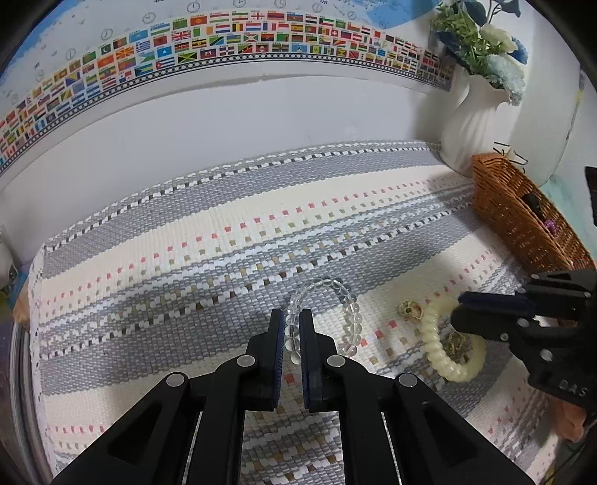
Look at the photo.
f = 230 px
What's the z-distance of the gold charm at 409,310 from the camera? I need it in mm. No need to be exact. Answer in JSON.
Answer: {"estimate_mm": 146}
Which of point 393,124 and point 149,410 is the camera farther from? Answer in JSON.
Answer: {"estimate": "point 393,124"}
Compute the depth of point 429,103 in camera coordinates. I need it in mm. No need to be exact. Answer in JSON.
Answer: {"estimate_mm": 275}
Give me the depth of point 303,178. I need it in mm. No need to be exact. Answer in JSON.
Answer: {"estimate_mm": 226}
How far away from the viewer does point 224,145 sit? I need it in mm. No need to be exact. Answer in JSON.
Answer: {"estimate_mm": 220}
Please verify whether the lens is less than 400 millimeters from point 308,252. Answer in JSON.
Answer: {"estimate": true}
